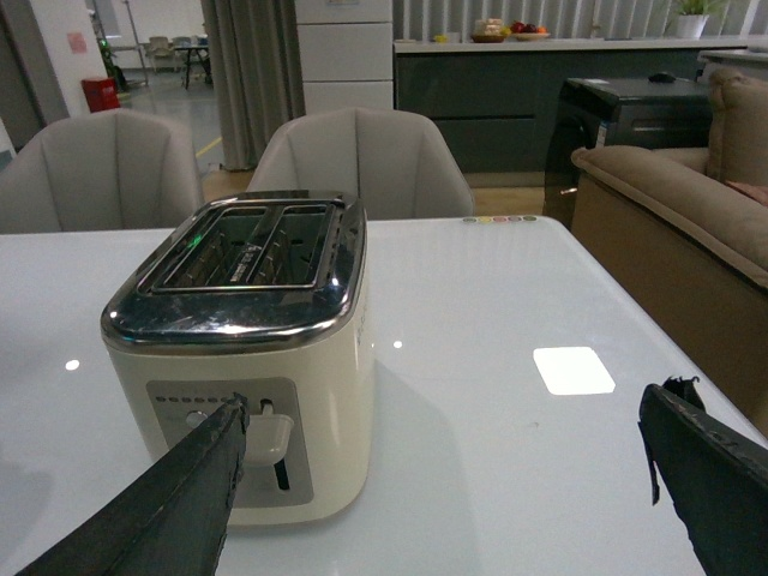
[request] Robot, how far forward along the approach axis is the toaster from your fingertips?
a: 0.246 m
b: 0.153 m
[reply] b
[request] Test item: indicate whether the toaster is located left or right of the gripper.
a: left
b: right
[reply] a
